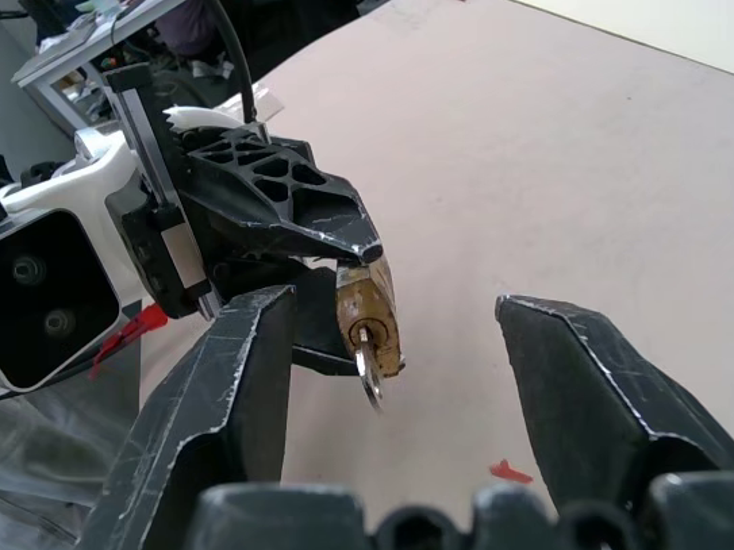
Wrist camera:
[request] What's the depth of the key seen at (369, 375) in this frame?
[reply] about 12.1 centimetres
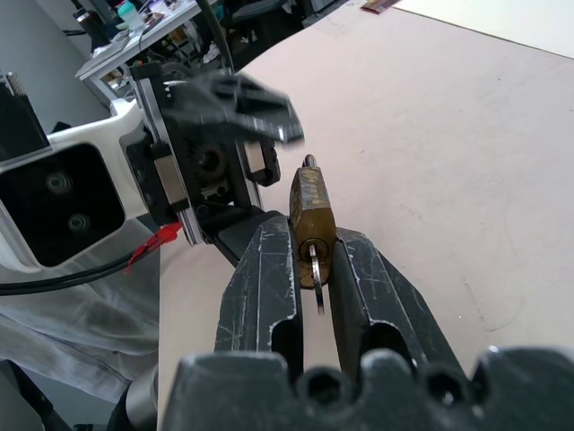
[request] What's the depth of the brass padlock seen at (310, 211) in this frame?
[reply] about 8.6 centimetres
